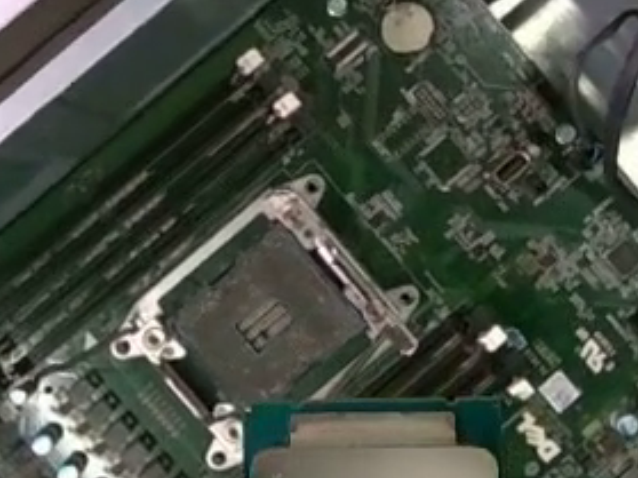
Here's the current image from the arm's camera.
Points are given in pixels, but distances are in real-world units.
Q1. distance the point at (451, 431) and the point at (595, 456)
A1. Approximately 21.8 centimeters.

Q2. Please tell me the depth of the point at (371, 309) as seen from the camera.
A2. Approximately 34.9 centimeters.

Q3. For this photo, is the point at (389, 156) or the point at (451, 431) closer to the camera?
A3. The point at (451, 431).

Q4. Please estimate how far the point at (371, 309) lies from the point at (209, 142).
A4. Approximately 8.8 centimeters.

